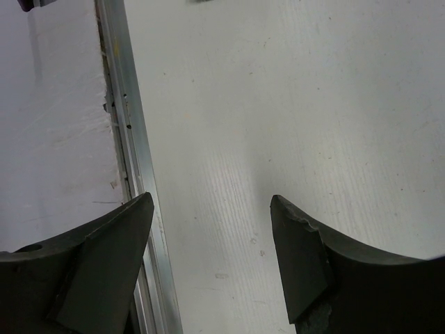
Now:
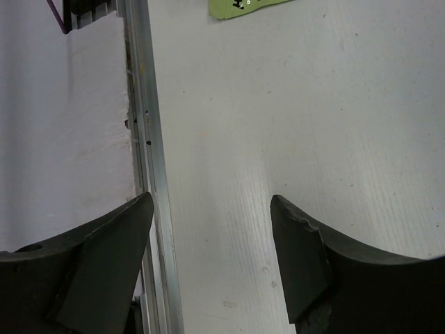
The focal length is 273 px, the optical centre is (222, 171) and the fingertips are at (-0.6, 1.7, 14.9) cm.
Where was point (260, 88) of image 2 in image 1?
[241, 69]
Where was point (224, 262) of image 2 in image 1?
[214, 237]
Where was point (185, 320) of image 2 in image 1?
[178, 296]
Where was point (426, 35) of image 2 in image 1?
[390, 20]
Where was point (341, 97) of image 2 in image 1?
[317, 77]
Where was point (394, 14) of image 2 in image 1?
[363, 0]
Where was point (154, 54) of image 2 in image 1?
[130, 35]
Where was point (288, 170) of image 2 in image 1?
[271, 146]
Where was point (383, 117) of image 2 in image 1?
[355, 95]
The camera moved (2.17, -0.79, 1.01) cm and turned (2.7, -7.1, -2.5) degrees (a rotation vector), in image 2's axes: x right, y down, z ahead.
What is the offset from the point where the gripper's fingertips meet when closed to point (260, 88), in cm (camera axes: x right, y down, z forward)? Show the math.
In image 1: (241, 69)
Lens distortion: small
Corrected for the turn = (241, 69) rotated by (-2.7, 7.1, 2.5) degrees = (279, 83)
Parallax in x = 279 - 260 = 19 px
Pixels from centre = 279 - 222 = 57 px
Depth = (focal length · move right - pixels from centre · move ahead) / parallax = (273 · 2.17 - 57 · 1.01) / 19 = (592.41 - 57.57) / 19 = 534.84 / 19 = 28.1 cm
Right of the camera = (x - centre x) · depth / focal length = (260 - 222) · 28.1 / 273 = 3.9 cm
Down from the camera = (y - centre y) · depth / focal length = (88 - 171) · 28.1 / 273 = -8.5 cm
From the fingertips = (right, down, depth) - fingertips = (3.9, -8.5, 28.1) - (-0.6, 1.7, 14.9) = (4.5, -10.2, 13.2) cm
Would closing now pinch that exact spot? no
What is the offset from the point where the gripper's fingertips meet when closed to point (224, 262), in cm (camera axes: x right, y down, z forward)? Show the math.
In image 1: (214, 237)
Lens distortion: small
Corrected for the turn = (214, 237) rotated by (-2.7, 7.1, 2.5) degrees = (245, 251)
Parallax in x = 245 - 224 = 21 px
Pixels from centre = 245 - 222 = 23 px
Depth = (focal length · move right - pixels from centre · move ahead) / parallax = (273 · 2.17 - 23 · 1.01) / 21 = (592.41 - 23.23) / 21 = 569.18 / 21 = 27.1 cm
Right of the camera = (x - centre x) · depth / focal length = (224 - 222) · 27.1 / 273 = 0.2 cm
Down from the camera = (y - centre y) · depth / focal length = (262 - 171) · 27.1 / 273 = 9.0 cm
From the fingertips = (right, down, depth) - fingertips = (0.2, 9.0, 27.1) - (-0.6, 1.7, 14.9) = (0.8, 7.3, 12.2) cm
Would closing now pinch that exact spot? no
